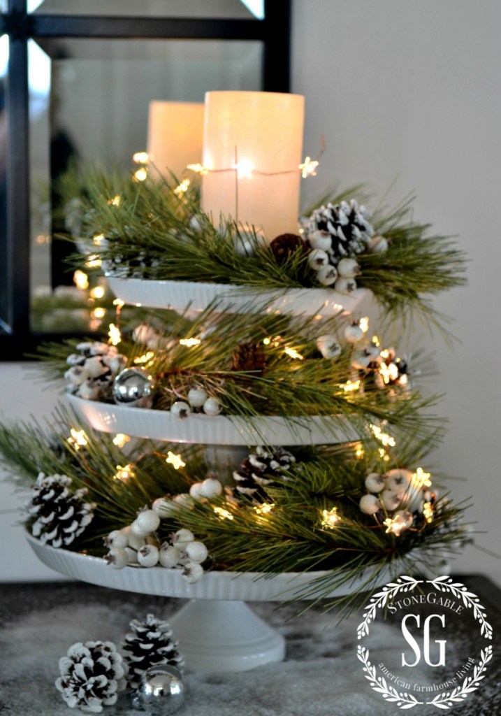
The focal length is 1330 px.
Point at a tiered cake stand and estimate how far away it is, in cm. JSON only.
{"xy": [216, 593], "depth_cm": 96.5}
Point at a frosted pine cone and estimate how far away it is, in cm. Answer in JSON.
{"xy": [149, 648], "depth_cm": 100.9}
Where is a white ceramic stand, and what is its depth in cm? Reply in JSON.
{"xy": [207, 606], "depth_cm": 107.1}
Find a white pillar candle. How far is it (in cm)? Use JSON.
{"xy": [255, 159], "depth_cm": 100.3}
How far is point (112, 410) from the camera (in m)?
0.987
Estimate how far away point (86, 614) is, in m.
1.163
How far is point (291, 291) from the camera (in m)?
0.970
